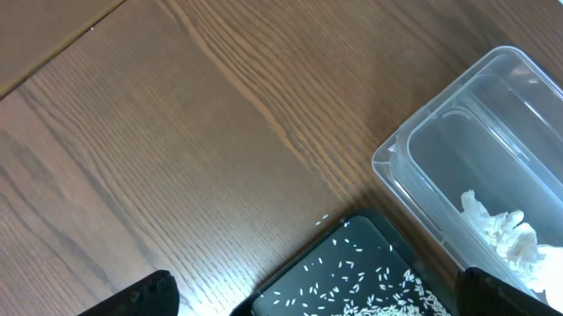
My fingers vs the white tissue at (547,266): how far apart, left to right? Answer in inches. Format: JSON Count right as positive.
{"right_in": 8.7}
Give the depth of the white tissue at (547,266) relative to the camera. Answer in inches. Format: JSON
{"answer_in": 11.7}
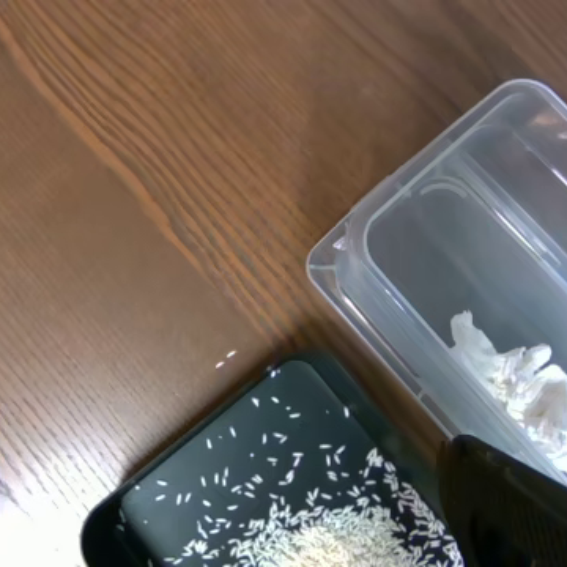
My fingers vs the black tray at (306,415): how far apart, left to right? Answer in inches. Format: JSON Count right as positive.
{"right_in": 2.4}
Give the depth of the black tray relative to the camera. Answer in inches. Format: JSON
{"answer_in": 13.1}
